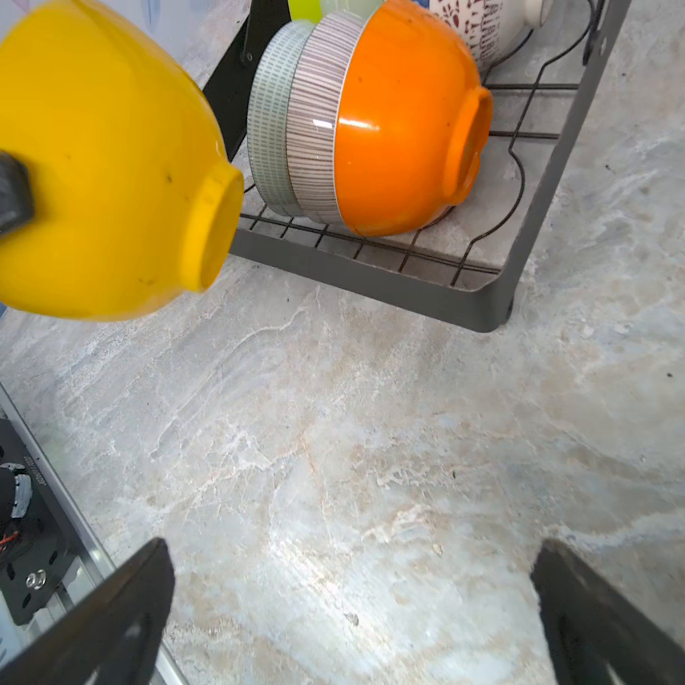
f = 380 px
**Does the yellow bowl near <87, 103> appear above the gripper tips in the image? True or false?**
True.

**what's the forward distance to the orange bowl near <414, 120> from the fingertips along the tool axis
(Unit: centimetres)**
15.8cm.

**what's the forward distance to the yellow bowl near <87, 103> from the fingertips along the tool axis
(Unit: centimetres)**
7.2cm.

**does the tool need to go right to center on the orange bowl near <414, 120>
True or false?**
True.

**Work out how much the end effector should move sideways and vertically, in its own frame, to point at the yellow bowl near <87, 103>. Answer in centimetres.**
Left: 8.4cm; up: 9.6cm.

